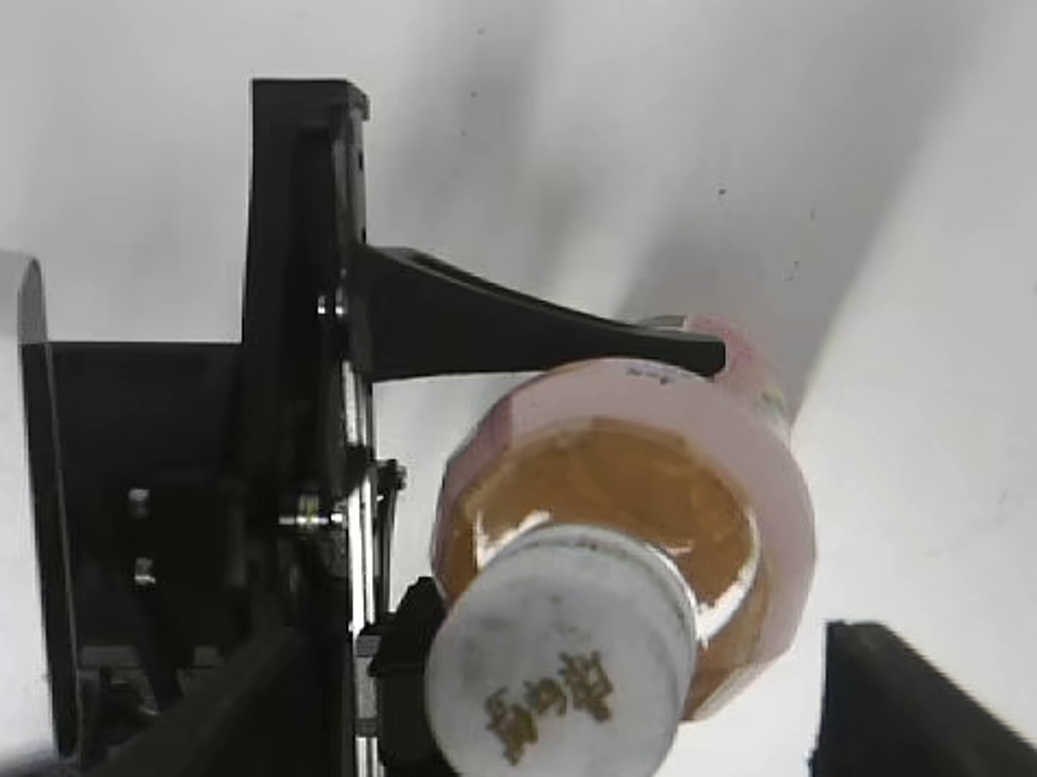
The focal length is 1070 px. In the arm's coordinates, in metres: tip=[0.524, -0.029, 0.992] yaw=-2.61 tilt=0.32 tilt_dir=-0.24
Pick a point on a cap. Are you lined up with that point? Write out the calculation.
Cap: pixel (558, 671)
Spot straight below the gripper: (567, 706)
Error right in the picture ~ 0.001 m
Error up in the picture ~ 0.008 m
Picture right, in the arm's axes = (cos(yaw), sin(yaw)) = (cos(-2.61), sin(-2.61)) = (-0.862, -0.507)
Picture up, in the arm's axes = (-sin(yaw), cos(yaw)) = (0.507, -0.862)
Move = error right * picture right + error up * picture up = 0.001 * (-0.862, -0.507) + 0.008 * (0.507, -0.862) = (0.003, -0.007) m
Target = tip + move = (0.524, -0.029) + (0.003, -0.007) = (0.527, -0.036) m
Length of the move = sqrt(0.003**2 + (-0.007)**2) = 0.008 m
Lined up (within 0.02 m)? 0.008 < 0.02, so yes
